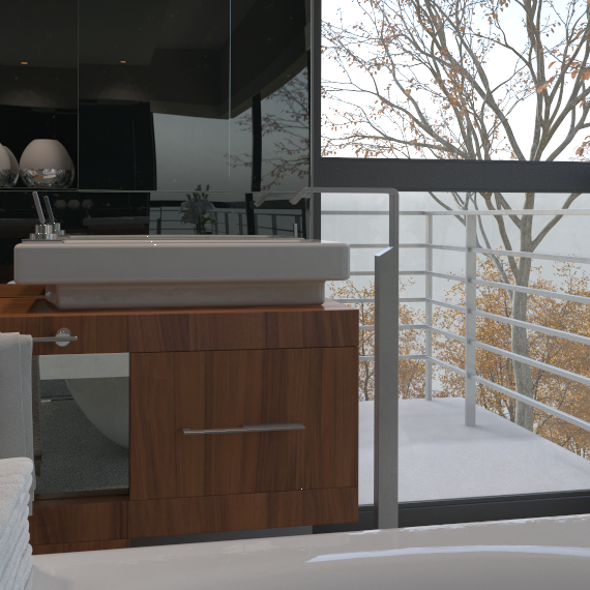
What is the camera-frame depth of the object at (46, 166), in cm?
245.9
